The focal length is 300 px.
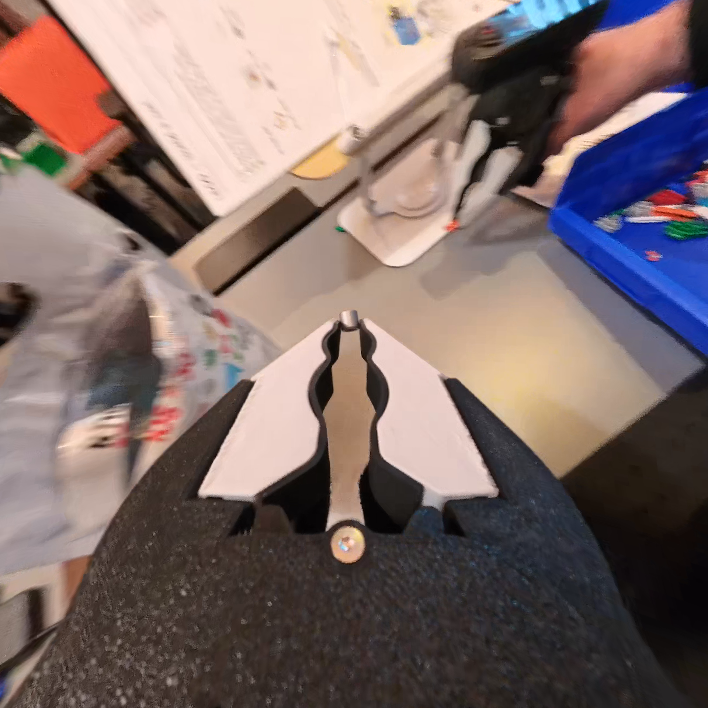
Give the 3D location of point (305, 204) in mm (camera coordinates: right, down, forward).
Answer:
(-89, -273, 543)

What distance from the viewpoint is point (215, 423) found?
8.0 centimetres

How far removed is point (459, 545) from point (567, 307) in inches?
14.92

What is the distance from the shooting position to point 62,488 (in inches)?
6.32

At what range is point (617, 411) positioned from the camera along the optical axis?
0.956 feet

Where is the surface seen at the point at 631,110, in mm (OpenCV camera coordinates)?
(359, -315, 383)

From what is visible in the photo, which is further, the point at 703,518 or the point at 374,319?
the point at 374,319

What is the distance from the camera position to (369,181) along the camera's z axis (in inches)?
15.50

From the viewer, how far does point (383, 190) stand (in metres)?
0.49

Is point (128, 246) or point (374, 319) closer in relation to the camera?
point (128, 246)

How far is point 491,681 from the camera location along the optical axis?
0.124 feet

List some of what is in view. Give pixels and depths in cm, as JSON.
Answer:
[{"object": "printed plastic bag", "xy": [115, 364], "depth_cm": 18.7}, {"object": "blue bin", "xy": [632, 214], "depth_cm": 34.8}, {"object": "tilted instruction board", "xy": [249, 96], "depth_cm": 28.1}, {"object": "beige table", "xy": [479, 344], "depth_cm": 35.6}]

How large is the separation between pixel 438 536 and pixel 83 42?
43.5cm

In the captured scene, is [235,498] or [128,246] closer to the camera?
[235,498]

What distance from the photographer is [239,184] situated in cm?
29.8

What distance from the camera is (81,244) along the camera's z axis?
17.6 centimetres

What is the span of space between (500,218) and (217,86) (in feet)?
1.19

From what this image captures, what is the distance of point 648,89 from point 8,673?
837mm
